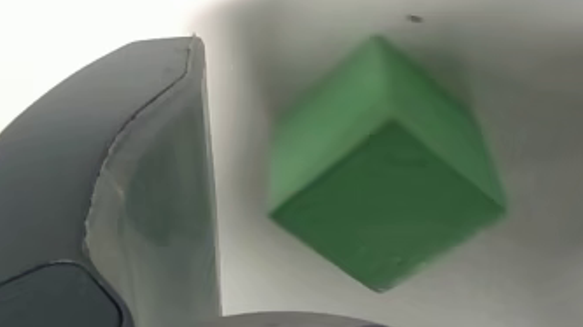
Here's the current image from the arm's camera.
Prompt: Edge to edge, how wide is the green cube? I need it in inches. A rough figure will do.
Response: Around 2 inches across.

